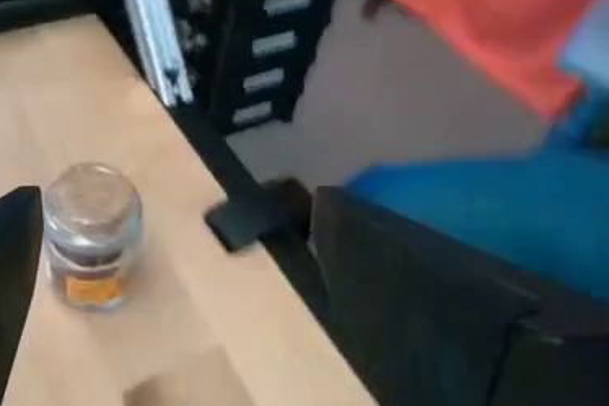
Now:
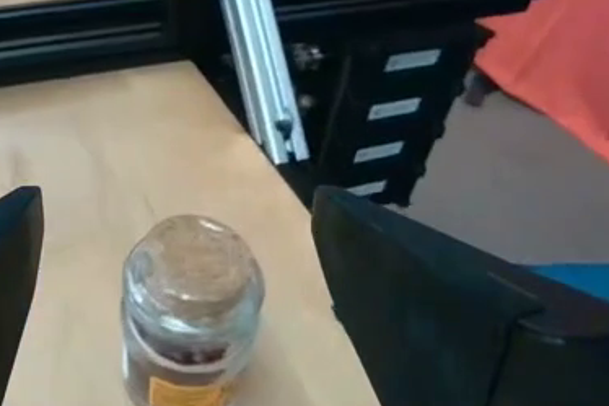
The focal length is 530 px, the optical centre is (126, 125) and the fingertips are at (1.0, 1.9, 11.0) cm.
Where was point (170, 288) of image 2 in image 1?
[75, 217]
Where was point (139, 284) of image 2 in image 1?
[53, 216]
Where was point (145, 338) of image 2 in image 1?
[60, 252]
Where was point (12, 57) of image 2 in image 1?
out of view
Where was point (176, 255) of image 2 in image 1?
[77, 193]
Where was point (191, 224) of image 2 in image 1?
[88, 170]
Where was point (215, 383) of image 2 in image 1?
[113, 277]
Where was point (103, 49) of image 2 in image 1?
[17, 8]
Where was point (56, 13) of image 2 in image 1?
out of view
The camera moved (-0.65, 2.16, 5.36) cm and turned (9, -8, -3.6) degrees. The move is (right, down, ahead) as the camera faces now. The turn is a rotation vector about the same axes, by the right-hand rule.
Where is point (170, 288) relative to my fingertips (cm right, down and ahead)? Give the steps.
In image 1: (75, 217)
Lens distortion: small
Without the rotation = (75, 217) rotated by (-9, 8, 3.6) degrees = (140, 304)
Disparity in x = 140 - 170 = -30 px
Pixels from centre = 140 - 126 = 14 px
Depth = (focal length * move right - pixels from centre * move ahead) / disparity = (530 * (-0.65) - 14 * 5.36) / (-30) = (-344.5 - 75.04) / (-30) = -419.54 / (-30) = 14.0 cm
Right of the camera = (x - centre x) * depth / focal length = (170 - 126) * 14.0 / 530 = 1.2 cm
Down from the camera = (y - centre y) * depth / focal length = (288 - 125) * 14.0 / 530 = 4.3 cm
From the fingertips = (right, down, depth) - fingertips = (1.2, 4.3, 14.0) - (1.0, 1.9, 11.0) = (0.2, 2.4, 3.0) cm
Between the fingers? no
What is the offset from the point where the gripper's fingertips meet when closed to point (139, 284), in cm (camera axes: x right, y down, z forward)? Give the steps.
In image 1: (53, 216)
Lens distortion: small
Without the rotation = (53, 216) rotated by (-9, 8, 3.6) degrees = (118, 301)
Disparity in x = 118 - 139 = -21 px
Pixels from centre = 118 - 126 = -8 px
Depth = (focal length * move right - pixels from centre * move ahead) / disparity = (530 * (-0.65) - (-8) * 5.36) / (-21) = (-344.5 - (-42.88)) / (-21) = -301.62 / (-21) = 14.4 cm
Right of the camera = (x - centre x) * depth / focal length = (139 - 126) * 14.4 / 530 = 0.4 cm
Down from the camera = (y - centre y) * depth / focal length = (284 - 125) * 14.4 / 530 = 4.3 cm
From the fingertips = (right, down, depth) - fingertips = (0.4, 4.3, 14.4) - (1.0, 1.9, 11.0) = (-0.6, 2.4, 3.4) cm
Between the fingers? no
